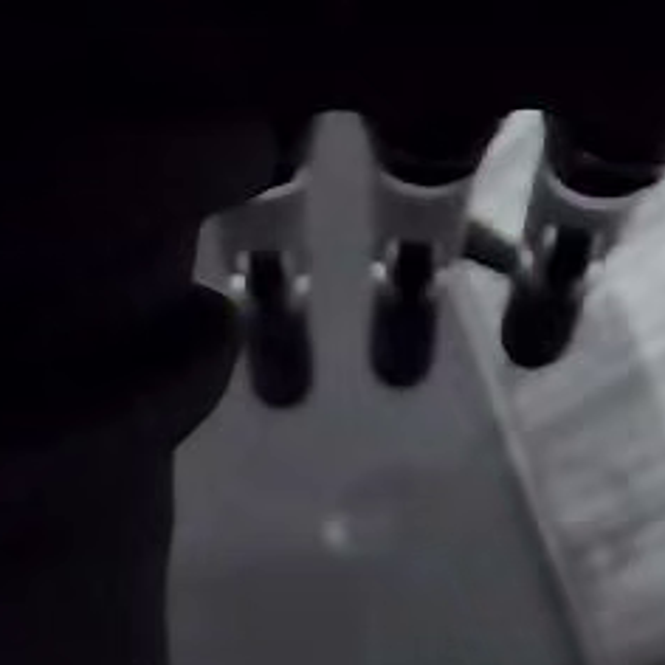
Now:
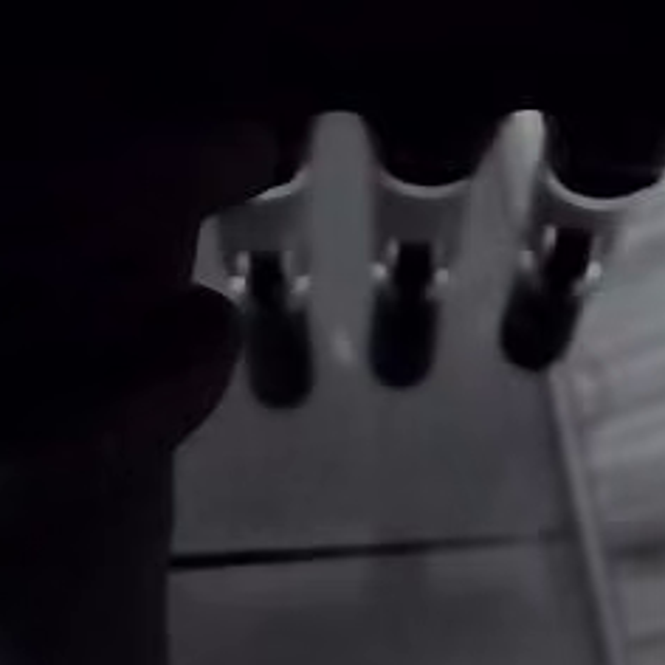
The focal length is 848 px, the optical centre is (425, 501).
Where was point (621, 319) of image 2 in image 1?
[600, 452]
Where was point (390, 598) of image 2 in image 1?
out of view
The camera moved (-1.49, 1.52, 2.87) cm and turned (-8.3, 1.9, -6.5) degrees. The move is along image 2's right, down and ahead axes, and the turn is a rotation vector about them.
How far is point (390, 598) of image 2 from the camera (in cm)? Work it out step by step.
In image 1: out of view, so can't triangulate
Depth by eye ≈ 33.5 cm
